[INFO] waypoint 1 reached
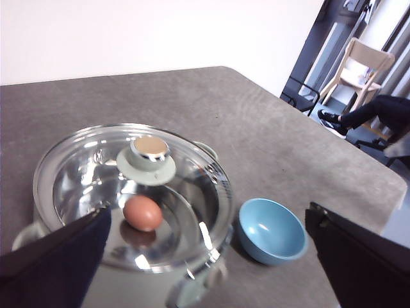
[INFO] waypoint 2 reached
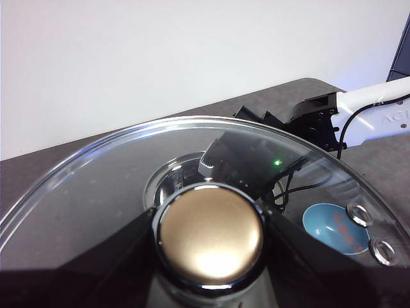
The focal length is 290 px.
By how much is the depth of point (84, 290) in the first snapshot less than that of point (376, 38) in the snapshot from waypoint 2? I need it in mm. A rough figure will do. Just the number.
1270
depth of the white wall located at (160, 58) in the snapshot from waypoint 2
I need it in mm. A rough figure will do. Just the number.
867
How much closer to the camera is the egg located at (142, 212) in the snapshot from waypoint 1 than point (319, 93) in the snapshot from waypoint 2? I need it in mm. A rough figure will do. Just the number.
717
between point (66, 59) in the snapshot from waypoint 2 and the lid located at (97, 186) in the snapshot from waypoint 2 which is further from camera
point (66, 59) in the snapshot from waypoint 2
